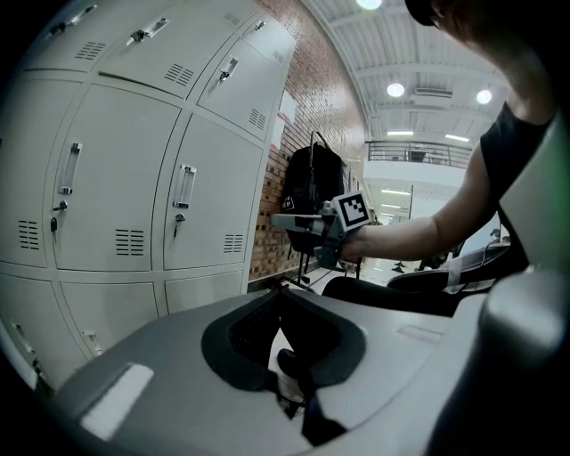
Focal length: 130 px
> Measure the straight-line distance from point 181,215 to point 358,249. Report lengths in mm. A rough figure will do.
424 mm
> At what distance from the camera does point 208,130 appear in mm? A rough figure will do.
304 mm
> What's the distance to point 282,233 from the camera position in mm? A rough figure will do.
1397 mm
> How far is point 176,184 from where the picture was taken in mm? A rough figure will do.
271 mm
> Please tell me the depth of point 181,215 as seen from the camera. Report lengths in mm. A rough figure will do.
291 mm
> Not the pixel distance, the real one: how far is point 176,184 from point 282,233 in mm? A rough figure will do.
1165 mm
